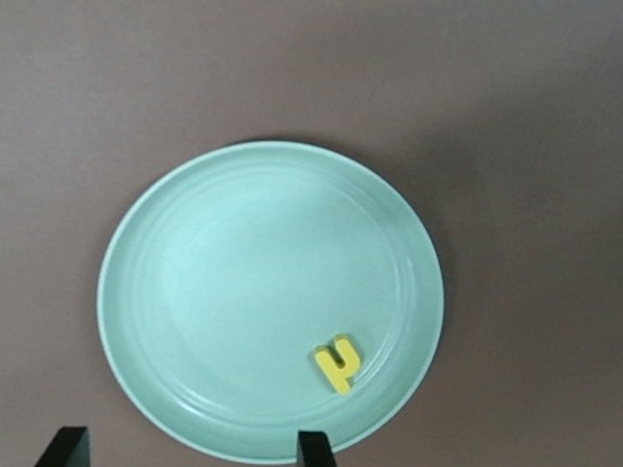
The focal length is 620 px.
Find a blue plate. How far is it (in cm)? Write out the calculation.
Pixel: (264, 252)
Edge pixels: (98, 302), (442, 302)
Apparent size = 442 - 98 = 344 px
Physical size ≈ 19.8 cm
Depth = focal length * physical size / apparent size = 620 * 19.8 / 344 = 35.7 cm
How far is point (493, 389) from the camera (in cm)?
39.8
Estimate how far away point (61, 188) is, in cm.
37.1
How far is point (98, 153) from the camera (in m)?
0.365
